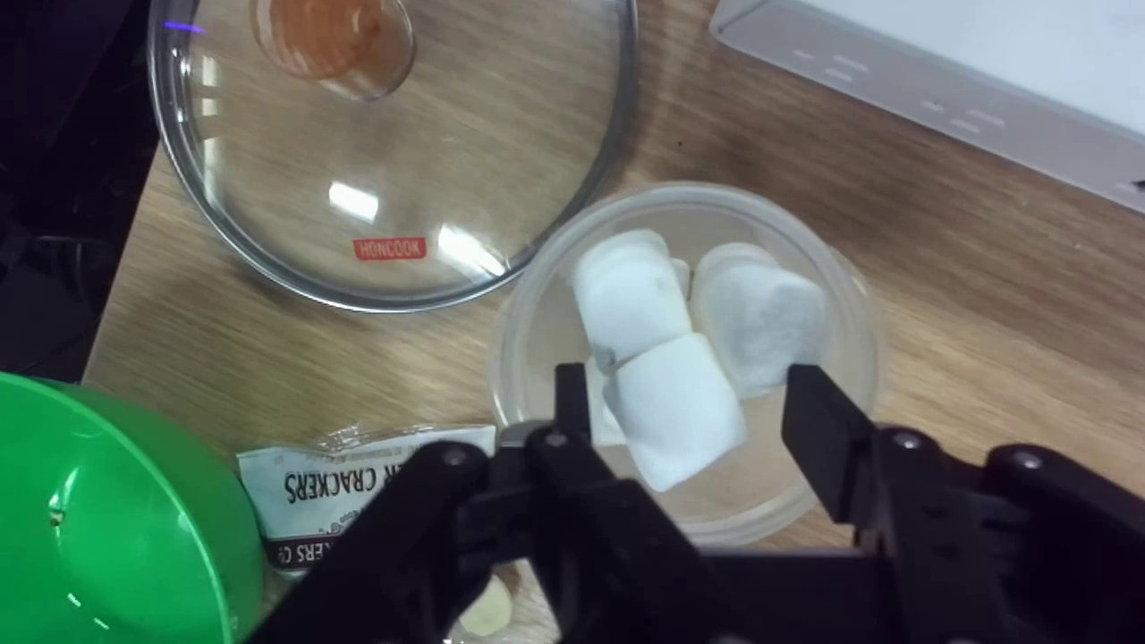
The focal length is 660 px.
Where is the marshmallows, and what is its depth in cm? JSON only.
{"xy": [677, 407], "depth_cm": 15.3}
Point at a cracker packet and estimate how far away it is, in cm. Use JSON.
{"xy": [313, 501], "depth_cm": 23.7}
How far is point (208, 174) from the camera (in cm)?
23.8
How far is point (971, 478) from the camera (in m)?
0.120
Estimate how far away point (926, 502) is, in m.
0.098
